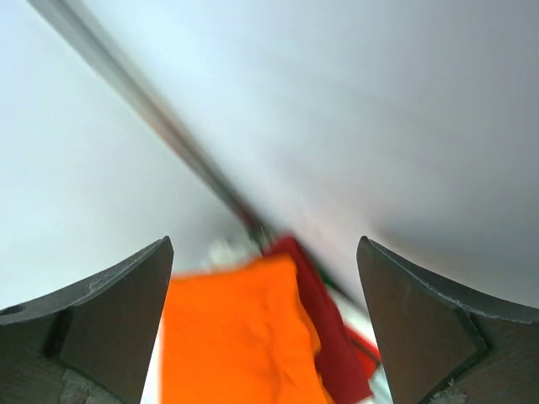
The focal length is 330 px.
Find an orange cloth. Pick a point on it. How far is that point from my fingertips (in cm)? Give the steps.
Where the fingertips would meet: pixel (263, 248), depth ≈ 14.9 cm
Orange cloth: pixel (240, 344), depth ≈ 34.3 cm
Ahead = object depth − fingertip depth = 34.3 − 14.9 = 19.4 cm
Right of the fingertips ≈ -2.7 cm
Down from the fingertips ≈ 12.8 cm
Distance = √(ahead² + right² + down²) = √(19.4² + (-2.7)² + 12.8²) = 23.4 cm
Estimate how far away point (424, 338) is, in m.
0.087
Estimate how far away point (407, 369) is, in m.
0.099
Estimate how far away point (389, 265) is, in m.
0.113
